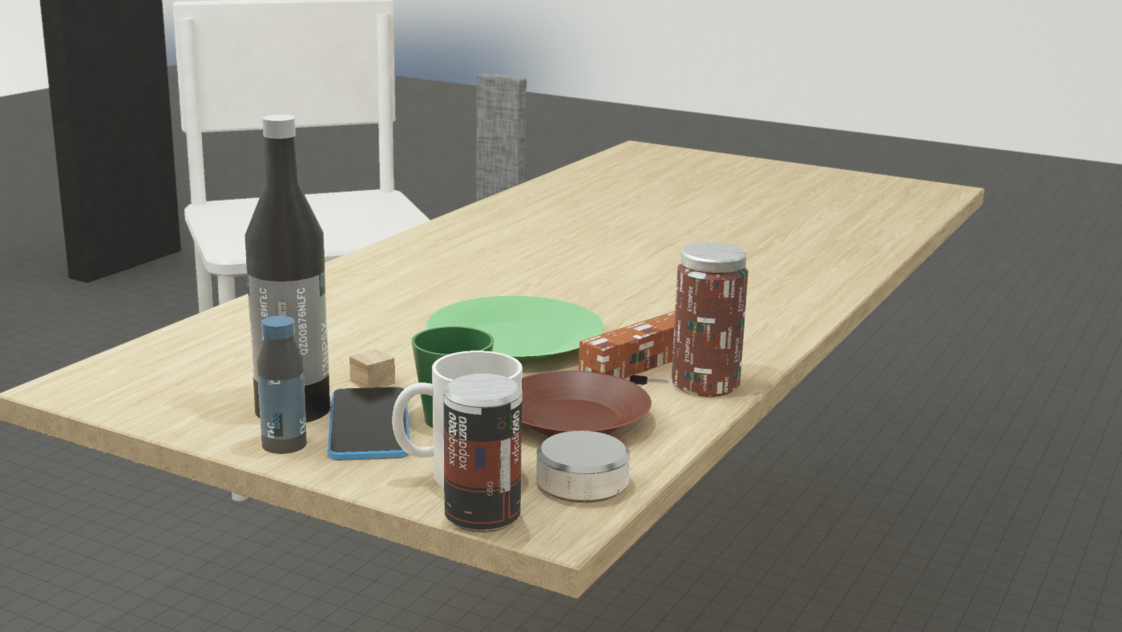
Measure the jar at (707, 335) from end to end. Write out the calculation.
Actual size ~ 16.3 cm
Opposite edges: (704, 396), (714, 242)
Apparent size = sqrt((714 - 704)**2 + (396 - 242)**2) = 154 px
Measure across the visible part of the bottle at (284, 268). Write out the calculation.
Actual size ~ 7.4 cm
Opposite edges: (247, 271), (325, 266)
Apparent size = sqrt((325 - 247)**2 + (271 - 266)**2) = 78 px
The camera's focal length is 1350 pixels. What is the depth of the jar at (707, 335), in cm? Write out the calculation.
Depth = focal length * actual size / apparent size = 1350 * 16.3 / 154 = 142.9 cm
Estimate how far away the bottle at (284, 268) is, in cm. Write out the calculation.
Depth = focal length * actual size / apparent size = 1350 * 7.4 / 78 = 128.1 cm
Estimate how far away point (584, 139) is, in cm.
547.6
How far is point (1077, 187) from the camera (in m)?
4.90
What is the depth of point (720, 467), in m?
2.65
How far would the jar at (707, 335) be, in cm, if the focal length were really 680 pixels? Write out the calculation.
Depth = focal length * actual size / apparent size = 680 * 16.3 / 154 = 72.0 cm
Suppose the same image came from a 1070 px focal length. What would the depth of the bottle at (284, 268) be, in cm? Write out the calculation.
Depth = focal length * actual size / apparent size = 1070 * 7.4 / 78 = 101.5 cm
